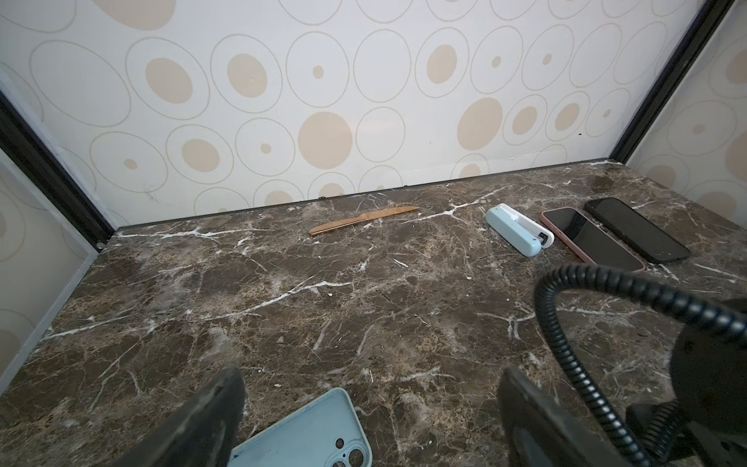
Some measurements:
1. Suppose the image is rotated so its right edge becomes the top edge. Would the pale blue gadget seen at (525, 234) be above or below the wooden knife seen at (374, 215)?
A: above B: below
A
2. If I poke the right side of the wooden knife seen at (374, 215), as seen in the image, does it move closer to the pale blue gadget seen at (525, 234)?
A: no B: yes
A
